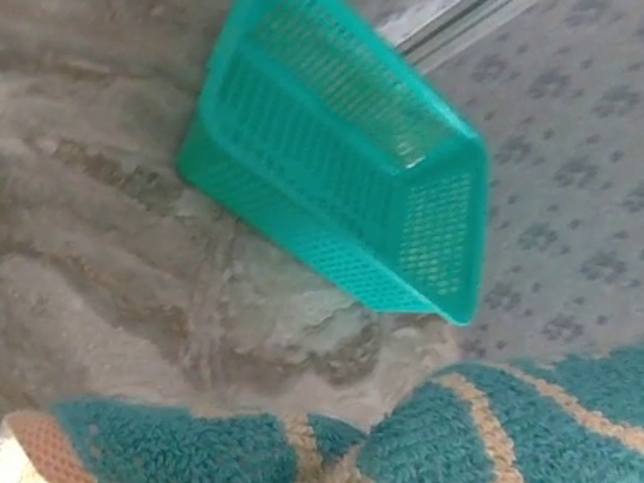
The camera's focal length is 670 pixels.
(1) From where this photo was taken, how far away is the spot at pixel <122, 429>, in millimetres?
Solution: 83
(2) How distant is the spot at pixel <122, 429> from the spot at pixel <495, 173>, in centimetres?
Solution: 86.4
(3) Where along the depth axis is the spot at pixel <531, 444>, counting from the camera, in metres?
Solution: 0.089
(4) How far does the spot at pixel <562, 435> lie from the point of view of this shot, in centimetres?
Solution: 9.1
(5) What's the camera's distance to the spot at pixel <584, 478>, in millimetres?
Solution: 88
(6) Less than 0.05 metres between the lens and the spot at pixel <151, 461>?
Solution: No
